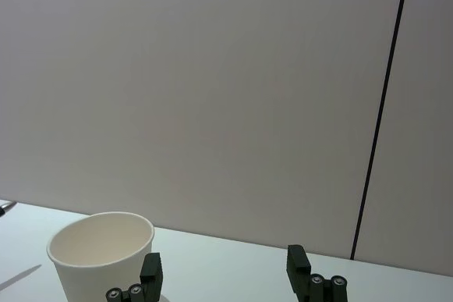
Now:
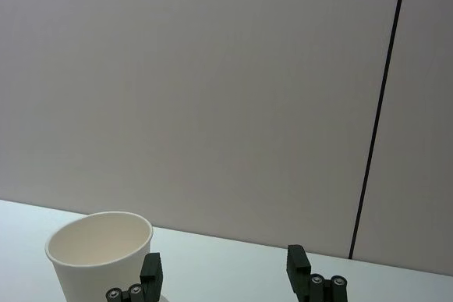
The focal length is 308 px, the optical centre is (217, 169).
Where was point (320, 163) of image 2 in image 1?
[320, 164]
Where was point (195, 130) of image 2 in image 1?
[196, 131]
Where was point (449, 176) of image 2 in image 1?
[450, 177]
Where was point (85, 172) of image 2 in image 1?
[86, 173]
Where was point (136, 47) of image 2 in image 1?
[138, 48]
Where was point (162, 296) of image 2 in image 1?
[162, 296]
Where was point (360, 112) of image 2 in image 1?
[361, 113]
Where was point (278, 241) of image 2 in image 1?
[278, 241]
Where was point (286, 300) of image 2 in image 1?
[286, 300]
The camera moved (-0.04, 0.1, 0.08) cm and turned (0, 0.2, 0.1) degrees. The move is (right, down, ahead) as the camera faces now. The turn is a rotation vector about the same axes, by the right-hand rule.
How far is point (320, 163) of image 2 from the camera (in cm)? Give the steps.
Match in image 1: (320, 164)
Lens distortion: small
Without the rotation = (320, 164) rotated by (0, -0.2, -0.1) degrees = (319, 164)
Disparity in x = 319 - 320 = -1 px, too small to triangulate
Depth by eye ≈ 38.8 cm
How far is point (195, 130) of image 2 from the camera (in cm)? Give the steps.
Match in image 1: (196, 131)
Lens distortion: small
Without the rotation = (196, 131) rotated by (0, -0.2, -0.1) degrees = (195, 131)
Disparity in y = 131 - 130 = 1 px, too small to triangulate
Depth by eye ≈ 42.1 cm
